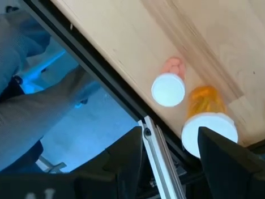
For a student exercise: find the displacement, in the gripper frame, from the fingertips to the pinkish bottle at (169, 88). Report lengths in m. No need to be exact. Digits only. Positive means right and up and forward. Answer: 0.00, 0.01, 0.04
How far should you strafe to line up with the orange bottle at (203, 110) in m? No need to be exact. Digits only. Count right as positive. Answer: 0.03
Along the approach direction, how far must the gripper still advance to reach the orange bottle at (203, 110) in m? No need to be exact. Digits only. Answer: 0.04
